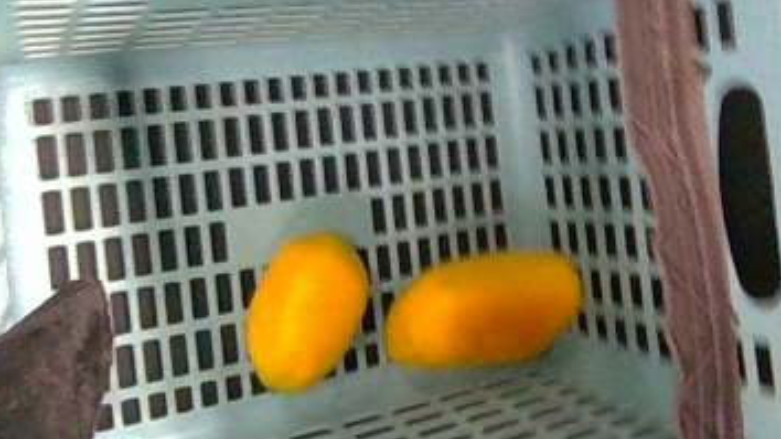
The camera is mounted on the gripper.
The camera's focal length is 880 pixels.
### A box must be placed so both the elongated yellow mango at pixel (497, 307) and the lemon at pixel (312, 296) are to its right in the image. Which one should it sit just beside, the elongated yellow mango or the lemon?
the lemon

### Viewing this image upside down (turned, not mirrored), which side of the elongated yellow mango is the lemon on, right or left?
right

